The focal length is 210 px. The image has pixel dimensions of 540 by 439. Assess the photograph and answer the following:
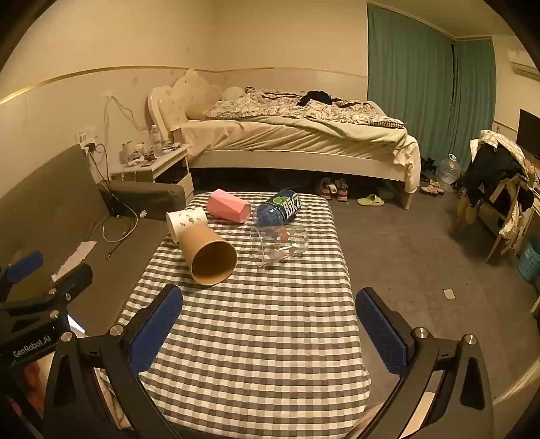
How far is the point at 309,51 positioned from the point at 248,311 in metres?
3.062

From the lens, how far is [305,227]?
489mm

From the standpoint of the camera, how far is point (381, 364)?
61.4 cm

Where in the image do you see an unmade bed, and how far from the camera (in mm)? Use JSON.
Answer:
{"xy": [297, 135], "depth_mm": 1355}

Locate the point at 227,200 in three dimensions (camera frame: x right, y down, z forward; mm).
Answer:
(-99, -62, 484)

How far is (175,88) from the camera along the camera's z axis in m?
1.449

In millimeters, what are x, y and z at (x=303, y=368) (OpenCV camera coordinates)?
(46, 194, 235)

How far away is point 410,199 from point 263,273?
1649 millimetres

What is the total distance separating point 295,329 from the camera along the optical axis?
287 millimetres

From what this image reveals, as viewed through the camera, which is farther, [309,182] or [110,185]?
[309,182]

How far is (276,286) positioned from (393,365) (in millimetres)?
300

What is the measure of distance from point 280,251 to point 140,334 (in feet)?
1.215

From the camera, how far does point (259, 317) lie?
0.306 m

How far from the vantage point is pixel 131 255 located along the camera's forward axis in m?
0.694

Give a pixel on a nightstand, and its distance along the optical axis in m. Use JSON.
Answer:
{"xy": [158, 165], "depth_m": 1.060}

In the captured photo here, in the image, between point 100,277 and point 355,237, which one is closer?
point 100,277

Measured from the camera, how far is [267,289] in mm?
350

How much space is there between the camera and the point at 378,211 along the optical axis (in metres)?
1.492

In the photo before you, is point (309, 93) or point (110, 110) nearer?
point (110, 110)
